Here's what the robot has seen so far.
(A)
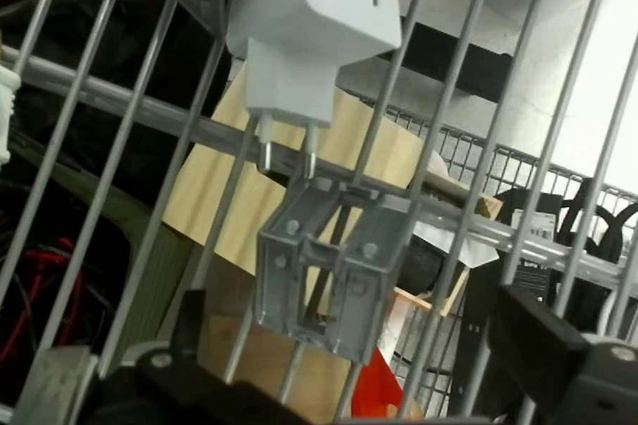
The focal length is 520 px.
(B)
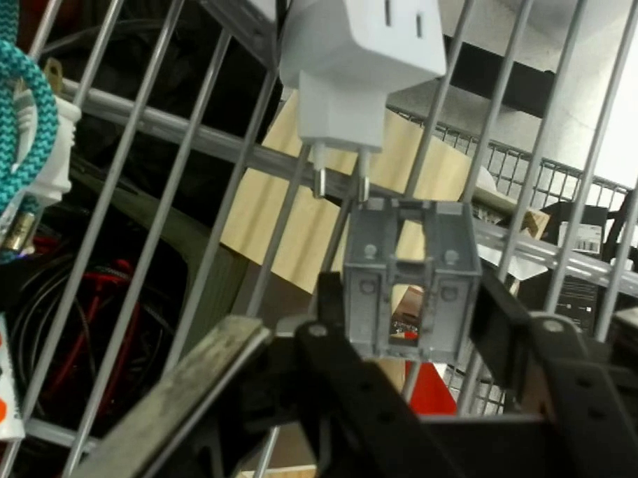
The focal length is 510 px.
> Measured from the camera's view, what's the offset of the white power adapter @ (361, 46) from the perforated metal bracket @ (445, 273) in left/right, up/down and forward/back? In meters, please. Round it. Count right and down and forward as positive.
[-0.03, -0.07, -0.01]
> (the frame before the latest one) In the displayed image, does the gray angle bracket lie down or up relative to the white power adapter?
down
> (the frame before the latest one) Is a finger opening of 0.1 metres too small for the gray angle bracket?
No
